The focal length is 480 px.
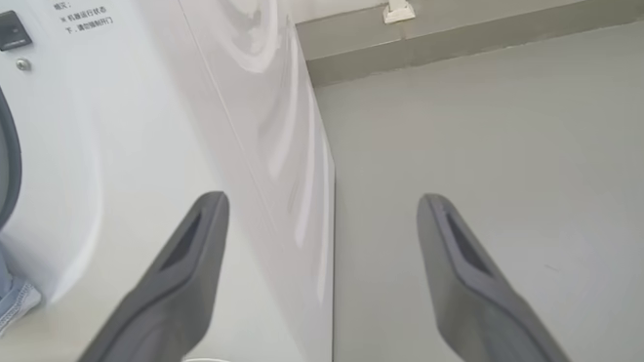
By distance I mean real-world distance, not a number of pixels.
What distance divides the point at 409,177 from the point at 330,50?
46.6 centimetres

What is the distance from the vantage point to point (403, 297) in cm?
64.6

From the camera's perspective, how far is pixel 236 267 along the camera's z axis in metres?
0.39

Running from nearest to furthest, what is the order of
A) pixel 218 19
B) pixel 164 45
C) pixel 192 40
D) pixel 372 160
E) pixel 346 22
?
1. pixel 164 45
2. pixel 192 40
3. pixel 218 19
4. pixel 372 160
5. pixel 346 22

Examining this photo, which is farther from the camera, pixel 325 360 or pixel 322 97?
pixel 322 97

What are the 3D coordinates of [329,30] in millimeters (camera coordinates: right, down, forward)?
(14, -393, 1237)

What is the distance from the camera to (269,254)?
0.41m

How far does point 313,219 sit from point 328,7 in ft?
2.74

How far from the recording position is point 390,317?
62.6 cm

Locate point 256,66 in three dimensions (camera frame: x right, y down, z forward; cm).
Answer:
(-6.8, -11.4, 47.1)

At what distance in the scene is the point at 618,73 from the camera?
928mm

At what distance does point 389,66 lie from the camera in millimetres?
1148

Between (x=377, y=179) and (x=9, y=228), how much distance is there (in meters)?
0.58

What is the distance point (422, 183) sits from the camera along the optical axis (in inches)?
32.01

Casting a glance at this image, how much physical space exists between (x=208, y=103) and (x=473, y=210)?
0.52 m

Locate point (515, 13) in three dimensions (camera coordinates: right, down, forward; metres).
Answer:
(0.432, -0.378, 1.074)

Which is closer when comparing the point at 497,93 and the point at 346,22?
the point at 497,93

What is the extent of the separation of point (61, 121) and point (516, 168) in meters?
0.68

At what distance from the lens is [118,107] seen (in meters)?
0.30

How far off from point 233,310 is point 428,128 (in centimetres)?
62.2

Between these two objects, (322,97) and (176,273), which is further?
(322,97)

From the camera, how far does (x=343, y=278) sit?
692 millimetres

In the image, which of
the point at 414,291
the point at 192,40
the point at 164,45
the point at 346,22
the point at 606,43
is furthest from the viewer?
the point at 346,22
